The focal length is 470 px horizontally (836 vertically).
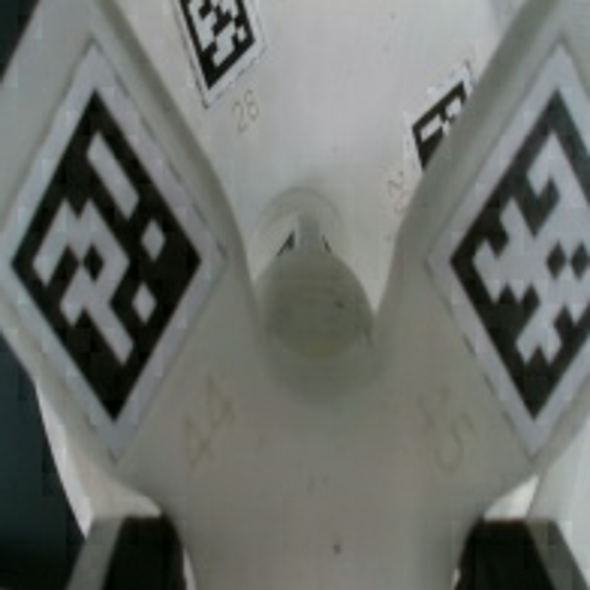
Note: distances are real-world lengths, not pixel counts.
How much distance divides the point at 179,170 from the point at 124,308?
1.3 cm

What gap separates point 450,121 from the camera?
177 mm

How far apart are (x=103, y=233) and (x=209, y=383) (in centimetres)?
1.8

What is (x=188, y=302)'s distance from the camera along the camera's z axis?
65 millimetres

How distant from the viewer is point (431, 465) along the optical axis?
7.0cm

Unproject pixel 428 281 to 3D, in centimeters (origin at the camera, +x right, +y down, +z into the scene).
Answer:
(1.8, -0.1, 6.5)

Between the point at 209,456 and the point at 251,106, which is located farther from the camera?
the point at 251,106

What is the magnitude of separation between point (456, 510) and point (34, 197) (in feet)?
0.209

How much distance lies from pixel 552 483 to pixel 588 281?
0.433 feet

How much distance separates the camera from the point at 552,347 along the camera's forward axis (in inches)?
2.60

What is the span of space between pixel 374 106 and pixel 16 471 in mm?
171

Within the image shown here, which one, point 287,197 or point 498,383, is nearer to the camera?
point 498,383

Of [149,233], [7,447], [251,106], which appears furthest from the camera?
[7,447]

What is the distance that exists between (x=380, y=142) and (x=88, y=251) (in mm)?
134

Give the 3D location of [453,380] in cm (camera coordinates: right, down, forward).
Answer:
(2.2, 0.7, 6.7)

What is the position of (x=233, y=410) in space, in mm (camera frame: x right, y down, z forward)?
(-9, 9, 68)

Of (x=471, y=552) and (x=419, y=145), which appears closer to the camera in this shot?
(x=471, y=552)

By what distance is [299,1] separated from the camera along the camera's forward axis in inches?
6.72

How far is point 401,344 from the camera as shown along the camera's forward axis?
0.219 ft

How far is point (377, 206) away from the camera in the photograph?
18.3cm

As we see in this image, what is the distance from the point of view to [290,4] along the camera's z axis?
0.561 feet

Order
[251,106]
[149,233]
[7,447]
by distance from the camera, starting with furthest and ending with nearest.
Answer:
[7,447]
[251,106]
[149,233]

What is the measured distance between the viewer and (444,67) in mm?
175
